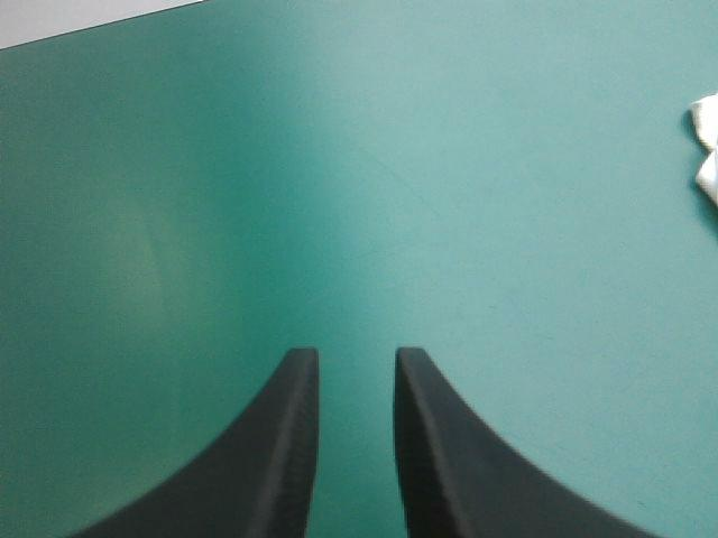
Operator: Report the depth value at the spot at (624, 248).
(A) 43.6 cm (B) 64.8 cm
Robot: (A) 43.6 cm
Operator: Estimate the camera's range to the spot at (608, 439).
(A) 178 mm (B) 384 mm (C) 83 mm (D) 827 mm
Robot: (B) 384 mm
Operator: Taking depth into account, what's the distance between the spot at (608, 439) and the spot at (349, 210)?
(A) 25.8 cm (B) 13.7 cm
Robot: (A) 25.8 cm
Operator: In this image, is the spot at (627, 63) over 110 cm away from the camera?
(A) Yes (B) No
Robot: (B) No
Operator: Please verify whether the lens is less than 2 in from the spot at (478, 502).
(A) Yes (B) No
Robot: (B) No
